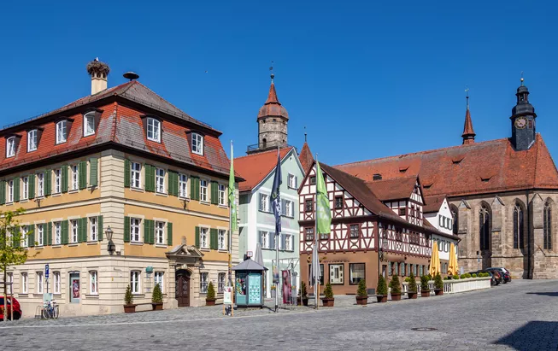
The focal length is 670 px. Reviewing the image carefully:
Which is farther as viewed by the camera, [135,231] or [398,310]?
[135,231]

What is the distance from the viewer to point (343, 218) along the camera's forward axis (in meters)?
51.1

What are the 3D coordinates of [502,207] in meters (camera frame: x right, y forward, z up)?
(25.18, 76.06, -3.67)

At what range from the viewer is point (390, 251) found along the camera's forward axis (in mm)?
50784

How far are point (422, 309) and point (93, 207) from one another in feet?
55.0

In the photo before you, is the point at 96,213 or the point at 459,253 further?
the point at 459,253

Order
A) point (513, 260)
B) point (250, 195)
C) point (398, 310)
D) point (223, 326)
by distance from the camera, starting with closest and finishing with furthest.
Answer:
point (223, 326) < point (398, 310) < point (250, 195) < point (513, 260)

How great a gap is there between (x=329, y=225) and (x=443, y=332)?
15.0 m

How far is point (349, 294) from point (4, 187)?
81.6 feet

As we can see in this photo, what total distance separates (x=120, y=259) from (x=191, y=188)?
713 cm

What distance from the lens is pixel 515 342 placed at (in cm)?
1544

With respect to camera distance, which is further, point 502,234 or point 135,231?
point 502,234

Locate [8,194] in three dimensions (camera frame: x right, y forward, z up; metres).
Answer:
(-15.85, 39.16, -1.10)

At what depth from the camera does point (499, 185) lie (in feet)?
252

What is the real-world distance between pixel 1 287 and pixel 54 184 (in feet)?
20.1

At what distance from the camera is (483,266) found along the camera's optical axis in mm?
77475

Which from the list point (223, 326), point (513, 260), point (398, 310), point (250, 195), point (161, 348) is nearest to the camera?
point (161, 348)

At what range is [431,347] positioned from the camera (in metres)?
14.7

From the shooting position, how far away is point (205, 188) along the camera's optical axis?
40251 mm

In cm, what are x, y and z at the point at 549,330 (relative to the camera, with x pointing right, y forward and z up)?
(742, 1844, -424)

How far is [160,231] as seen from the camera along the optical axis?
119ft

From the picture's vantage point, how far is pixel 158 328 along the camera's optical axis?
2168 centimetres

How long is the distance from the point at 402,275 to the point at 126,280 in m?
26.4
